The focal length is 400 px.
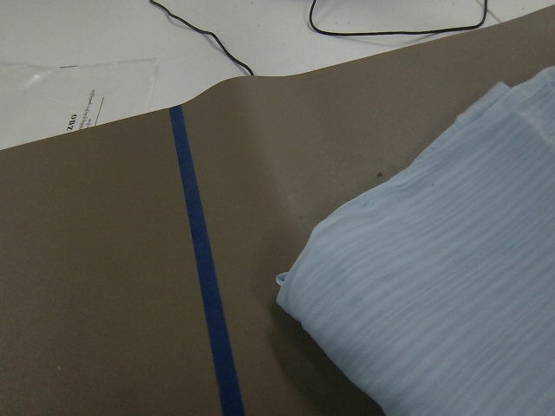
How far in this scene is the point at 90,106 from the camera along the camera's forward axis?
0.491m

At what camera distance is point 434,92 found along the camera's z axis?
30.1 cm

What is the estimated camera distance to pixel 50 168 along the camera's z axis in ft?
0.963

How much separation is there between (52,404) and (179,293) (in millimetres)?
81

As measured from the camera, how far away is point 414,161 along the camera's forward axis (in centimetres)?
26.4

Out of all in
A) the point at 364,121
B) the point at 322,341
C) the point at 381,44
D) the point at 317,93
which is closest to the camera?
the point at 322,341

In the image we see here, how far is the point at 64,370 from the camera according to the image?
21.1cm

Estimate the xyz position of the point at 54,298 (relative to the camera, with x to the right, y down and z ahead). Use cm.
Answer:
(-13.0, 5.1, 23.5)

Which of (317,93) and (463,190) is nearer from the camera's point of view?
(463,190)

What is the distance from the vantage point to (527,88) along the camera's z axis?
0.290m

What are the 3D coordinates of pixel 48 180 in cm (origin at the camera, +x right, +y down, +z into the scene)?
(-16.4, -2.1, 28.7)

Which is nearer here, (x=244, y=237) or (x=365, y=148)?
(x=244, y=237)

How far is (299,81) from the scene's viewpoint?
321mm

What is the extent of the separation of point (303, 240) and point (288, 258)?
0.015 metres

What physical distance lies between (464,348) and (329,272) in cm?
7.2

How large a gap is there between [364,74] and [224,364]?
238mm

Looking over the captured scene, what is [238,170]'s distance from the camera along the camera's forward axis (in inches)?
10.83

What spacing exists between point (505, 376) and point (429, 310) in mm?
42

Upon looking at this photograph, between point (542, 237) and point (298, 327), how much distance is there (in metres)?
0.146

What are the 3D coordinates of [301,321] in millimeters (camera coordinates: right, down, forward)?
(12, 57, 205)

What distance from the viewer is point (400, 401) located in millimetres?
179

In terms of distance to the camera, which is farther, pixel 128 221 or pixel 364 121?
pixel 364 121

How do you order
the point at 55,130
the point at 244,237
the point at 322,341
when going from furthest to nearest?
the point at 55,130 → the point at 244,237 → the point at 322,341
